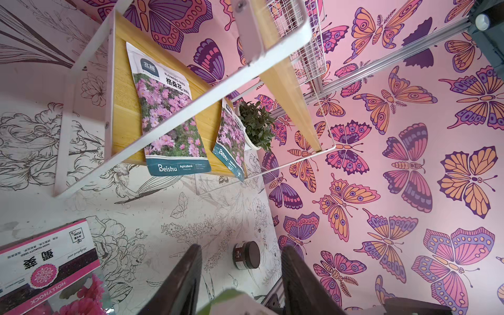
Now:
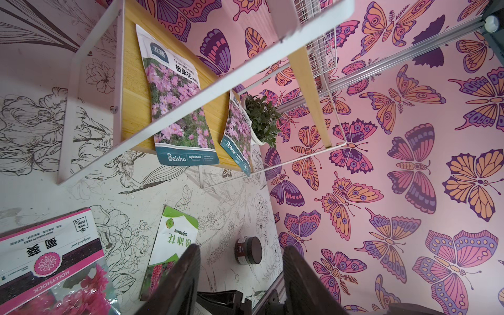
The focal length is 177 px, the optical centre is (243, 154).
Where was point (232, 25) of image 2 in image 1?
[224, 34]
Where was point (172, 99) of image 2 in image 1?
[162, 111]
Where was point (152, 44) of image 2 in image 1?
[142, 60]
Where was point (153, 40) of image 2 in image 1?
[144, 55]
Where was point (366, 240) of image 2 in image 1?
[365, 241]
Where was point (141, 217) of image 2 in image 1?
[137, 226]
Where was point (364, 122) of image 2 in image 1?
[358, 123]
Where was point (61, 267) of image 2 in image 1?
[57, 278]
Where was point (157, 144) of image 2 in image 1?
[147, 156]
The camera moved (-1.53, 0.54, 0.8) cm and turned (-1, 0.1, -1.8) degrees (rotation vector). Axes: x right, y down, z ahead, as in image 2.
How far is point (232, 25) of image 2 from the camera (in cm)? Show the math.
Same point in image 1: (224, 34)
Lens distortion: small, but non-square pixels can throw off triangulation
Estimated depth ≈ 51.3 cm
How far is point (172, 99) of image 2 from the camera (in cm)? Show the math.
Same point in image 1: (162, 111)
Lens distortion: small
Without the rotation = (162, 111) rotated by (1, -0.1, 1.8) degrees = (163, 105)
Parallax in x = 163 − 172 = -9 px, too small to triangulate
Estimated depth ≈ 23.5 cm
